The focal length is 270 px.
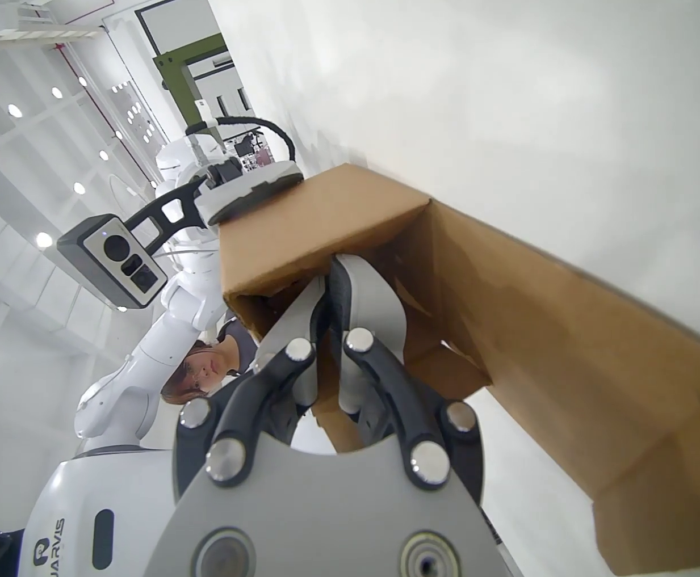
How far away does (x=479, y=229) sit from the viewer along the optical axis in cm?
8.1

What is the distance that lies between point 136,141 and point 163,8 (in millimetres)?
6886

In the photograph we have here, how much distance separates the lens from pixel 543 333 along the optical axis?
0.255 ft

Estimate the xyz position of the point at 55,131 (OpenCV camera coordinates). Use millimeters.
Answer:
(-5629, -2976, 4311)

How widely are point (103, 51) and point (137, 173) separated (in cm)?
264.9

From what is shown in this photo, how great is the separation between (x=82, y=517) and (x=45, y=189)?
6.517 metres

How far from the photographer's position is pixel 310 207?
5.17 inches

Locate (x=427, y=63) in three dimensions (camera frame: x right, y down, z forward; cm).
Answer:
(2.0, -5.8, 6.5)

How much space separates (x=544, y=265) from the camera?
65mm

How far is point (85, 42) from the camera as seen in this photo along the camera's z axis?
175.97 inches

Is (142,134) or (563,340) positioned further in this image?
(142,134)

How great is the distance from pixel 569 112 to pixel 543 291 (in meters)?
0.043

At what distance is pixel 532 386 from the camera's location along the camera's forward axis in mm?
94

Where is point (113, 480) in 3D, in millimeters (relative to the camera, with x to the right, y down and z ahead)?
(-348, 284, 367)

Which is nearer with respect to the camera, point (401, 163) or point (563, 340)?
point (563, 340)

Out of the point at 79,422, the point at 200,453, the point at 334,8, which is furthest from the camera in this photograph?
the point at 79,422

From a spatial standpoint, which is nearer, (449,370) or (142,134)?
(449,370)

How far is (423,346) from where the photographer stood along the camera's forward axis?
5.67 inches

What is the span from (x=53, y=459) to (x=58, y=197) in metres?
4.309

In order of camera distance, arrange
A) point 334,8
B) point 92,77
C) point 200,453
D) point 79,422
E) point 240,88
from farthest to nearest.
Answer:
point 92,77, point 240,88, point 79,422, point 334,8, point 200,453

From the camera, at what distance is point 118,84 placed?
5106 millimetres

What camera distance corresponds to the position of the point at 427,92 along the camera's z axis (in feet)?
0.231

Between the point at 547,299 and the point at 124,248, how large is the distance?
23.0cm
